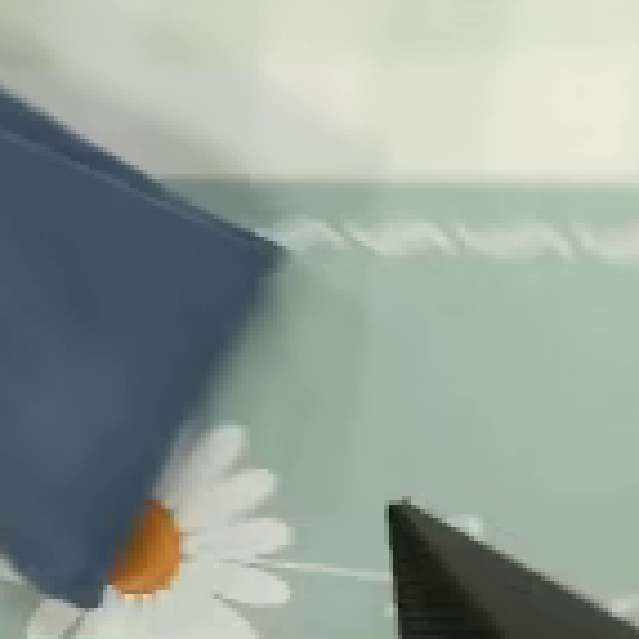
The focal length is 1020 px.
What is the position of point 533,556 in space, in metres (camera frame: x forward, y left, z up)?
(0.337, -0.067, -0.076)

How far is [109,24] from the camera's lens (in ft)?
1.174

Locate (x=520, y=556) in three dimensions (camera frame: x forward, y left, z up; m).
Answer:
(0.338, -0.064, -0.076)

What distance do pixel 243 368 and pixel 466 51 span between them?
0.127 m

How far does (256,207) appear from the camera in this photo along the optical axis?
1.149 ft

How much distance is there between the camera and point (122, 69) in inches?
14.10

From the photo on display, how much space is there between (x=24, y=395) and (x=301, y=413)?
10.4cm

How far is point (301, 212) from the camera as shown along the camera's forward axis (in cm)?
34.6

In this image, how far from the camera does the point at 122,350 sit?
35.7 centimetres

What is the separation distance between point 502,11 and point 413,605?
20.4 cm

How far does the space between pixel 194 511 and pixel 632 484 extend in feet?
0.481

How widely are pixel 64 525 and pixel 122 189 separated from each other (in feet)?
0.415

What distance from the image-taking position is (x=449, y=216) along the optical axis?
0.334 m

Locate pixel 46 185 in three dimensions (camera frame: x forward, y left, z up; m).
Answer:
(0.356, 0.097, 0.048)

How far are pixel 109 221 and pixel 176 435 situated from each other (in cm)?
8.0

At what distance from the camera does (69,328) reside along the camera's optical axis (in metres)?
0.360

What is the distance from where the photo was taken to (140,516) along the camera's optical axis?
14.56 inches

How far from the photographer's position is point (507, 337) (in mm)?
333
